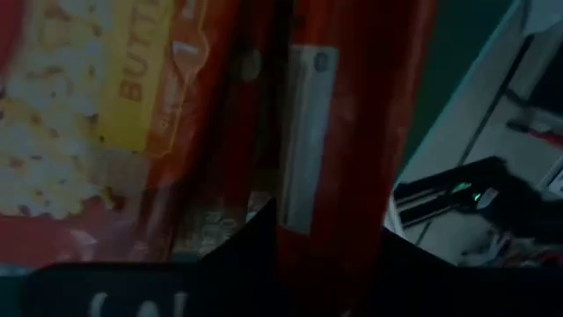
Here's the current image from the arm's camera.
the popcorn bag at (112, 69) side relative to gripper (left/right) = left
